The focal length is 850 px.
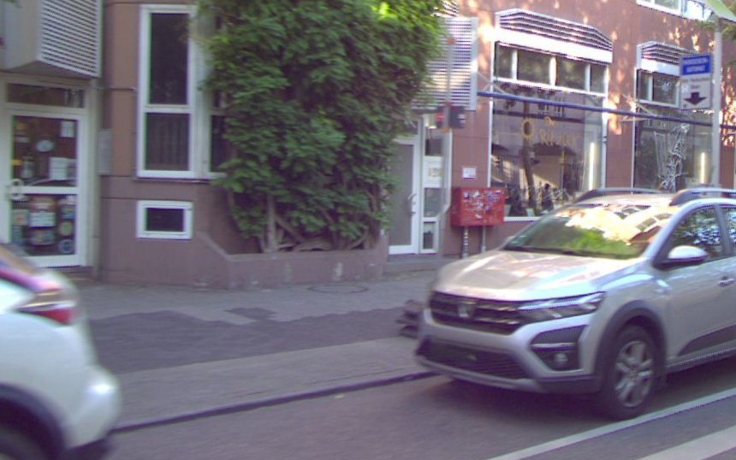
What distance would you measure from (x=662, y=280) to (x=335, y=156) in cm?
754

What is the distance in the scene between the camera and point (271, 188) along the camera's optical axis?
473 inches

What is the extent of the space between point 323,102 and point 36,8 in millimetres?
3851

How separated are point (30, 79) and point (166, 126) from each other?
2.51 metres

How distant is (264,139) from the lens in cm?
1169

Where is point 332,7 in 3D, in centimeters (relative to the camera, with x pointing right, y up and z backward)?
(-48, 298, -1178)

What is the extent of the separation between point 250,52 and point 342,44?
4.22ft

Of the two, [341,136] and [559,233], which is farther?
[341,136]

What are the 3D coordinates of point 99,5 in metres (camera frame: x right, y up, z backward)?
(-3.77, 3.07, -12.38)

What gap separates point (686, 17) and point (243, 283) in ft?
49.3

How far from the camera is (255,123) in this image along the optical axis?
39.7 feet

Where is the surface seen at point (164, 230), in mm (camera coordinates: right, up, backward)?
(-3334, 2, -14508)

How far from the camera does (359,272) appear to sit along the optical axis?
13238 millimetres

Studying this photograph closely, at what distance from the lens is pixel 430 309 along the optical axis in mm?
6291

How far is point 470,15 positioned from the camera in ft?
49.1

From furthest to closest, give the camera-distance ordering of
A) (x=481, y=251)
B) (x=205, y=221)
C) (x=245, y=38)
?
(x=205, y=221), (x=245, y=38), (x=481, y=251)

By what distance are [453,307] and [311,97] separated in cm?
702

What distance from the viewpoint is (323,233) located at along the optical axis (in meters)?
13.2

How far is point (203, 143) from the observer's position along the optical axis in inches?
532

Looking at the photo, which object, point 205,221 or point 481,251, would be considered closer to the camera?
point 481,251

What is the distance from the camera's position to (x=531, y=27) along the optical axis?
18203 mm

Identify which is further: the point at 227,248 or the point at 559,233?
the point at 227,248

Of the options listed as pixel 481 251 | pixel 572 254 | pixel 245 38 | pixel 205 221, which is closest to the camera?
pixel 572 254
